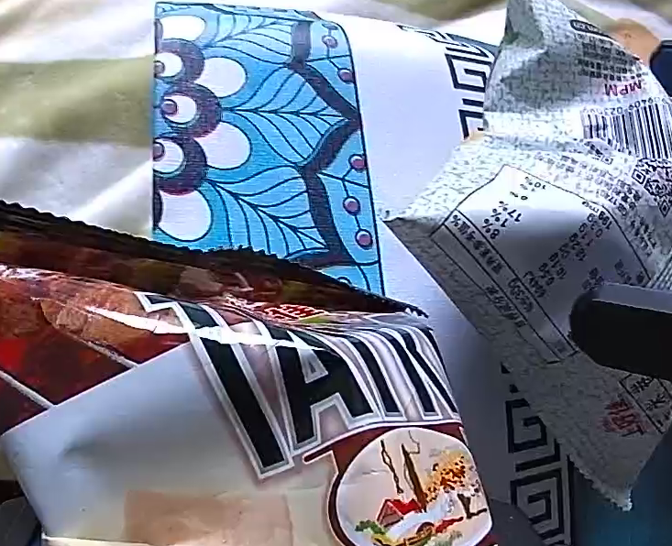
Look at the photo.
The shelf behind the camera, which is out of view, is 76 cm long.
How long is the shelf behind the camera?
The shelf behind the camera is 76 cm long.

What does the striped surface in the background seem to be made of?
Fabric

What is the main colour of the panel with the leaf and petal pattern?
Blue

Estimate the camera's range to the surface at (x=216, y=67). (Unit: mm)
174

Would the grey-print snack bag seen at (x=567, y=239) be more than 160 millimeters from the camera in this shot?
No.

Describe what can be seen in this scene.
Several pieces of printed packaging lie together on a striped cloth. One has large block letters and a small picture of a house, another has a leaf and petal pattern, and a crumpled one carries a barcode and a printed table. A dark gripper finger reaches in from the right side.

